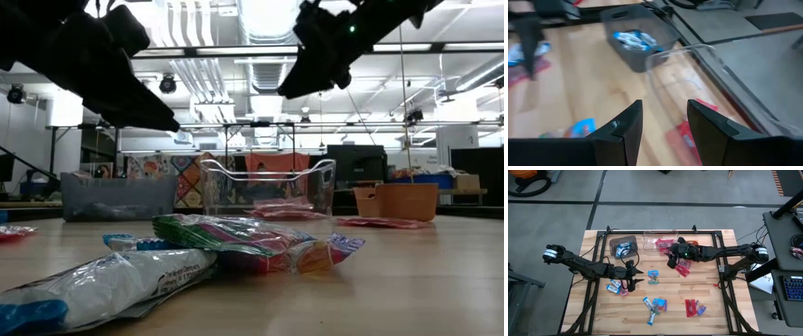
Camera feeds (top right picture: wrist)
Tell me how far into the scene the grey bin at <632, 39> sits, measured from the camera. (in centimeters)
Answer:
44 cm, roughly.
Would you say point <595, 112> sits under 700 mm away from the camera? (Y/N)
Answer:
Y
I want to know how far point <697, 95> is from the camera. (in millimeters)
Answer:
376 mm, roughly.
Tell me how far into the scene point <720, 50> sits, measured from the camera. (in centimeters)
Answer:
It's 194 cm away.
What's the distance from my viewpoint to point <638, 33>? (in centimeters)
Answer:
Around 48 cm.
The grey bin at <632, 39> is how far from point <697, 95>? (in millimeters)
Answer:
Close to 243 mm.
